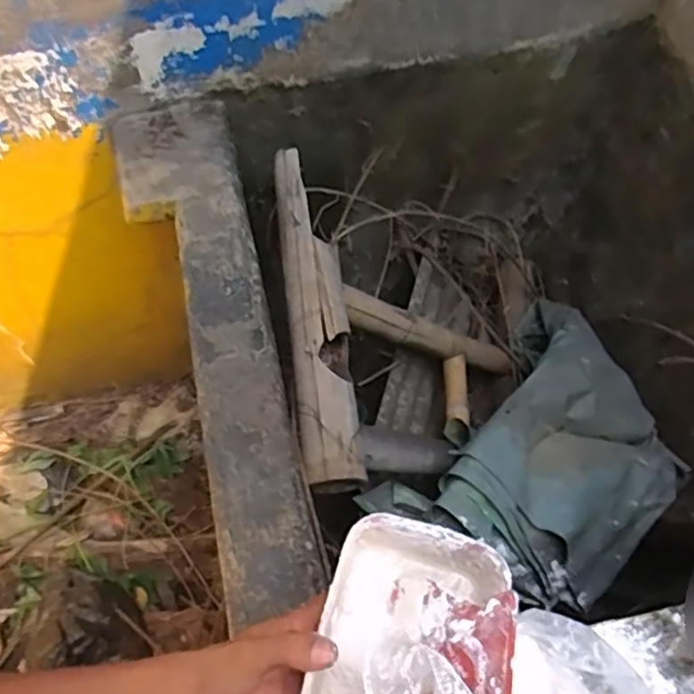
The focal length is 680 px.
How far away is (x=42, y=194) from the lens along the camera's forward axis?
39.81 inches

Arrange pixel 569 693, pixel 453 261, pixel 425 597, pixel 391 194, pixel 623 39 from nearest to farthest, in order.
pixel 425 597
pixel 569 693
pixel 623 39
pixel 391 194
pixel 453 261

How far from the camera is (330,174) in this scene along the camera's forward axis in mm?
1061

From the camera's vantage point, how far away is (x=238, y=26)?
866mm

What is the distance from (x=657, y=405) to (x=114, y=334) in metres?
1.006

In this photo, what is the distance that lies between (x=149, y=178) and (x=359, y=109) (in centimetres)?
33.8

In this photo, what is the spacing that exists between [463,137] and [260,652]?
0.922 metres

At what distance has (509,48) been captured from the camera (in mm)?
986

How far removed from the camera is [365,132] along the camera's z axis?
1056 mm

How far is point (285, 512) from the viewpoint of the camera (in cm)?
65.1

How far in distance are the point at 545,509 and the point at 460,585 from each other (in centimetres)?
45.3

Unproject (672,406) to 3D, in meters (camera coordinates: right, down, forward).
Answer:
(0.527, 0.097, 1.127)

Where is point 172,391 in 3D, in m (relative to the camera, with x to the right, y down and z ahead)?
(-0.399, 0.103, 1.531)

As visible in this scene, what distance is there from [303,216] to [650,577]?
71.5cm

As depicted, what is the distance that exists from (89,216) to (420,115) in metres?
0.541

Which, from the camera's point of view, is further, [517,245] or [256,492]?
[517,245]

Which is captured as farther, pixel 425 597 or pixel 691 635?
pixel 691 635

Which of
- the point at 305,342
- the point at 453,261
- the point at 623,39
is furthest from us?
the point at 453,261

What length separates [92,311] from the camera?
4.175 ft

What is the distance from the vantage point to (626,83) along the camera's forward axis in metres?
1.076

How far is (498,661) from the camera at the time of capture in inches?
15.67

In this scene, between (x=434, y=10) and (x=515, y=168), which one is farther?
(x=515, y=168)

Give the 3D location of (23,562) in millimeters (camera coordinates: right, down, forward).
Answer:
(-644, 428, 1304)
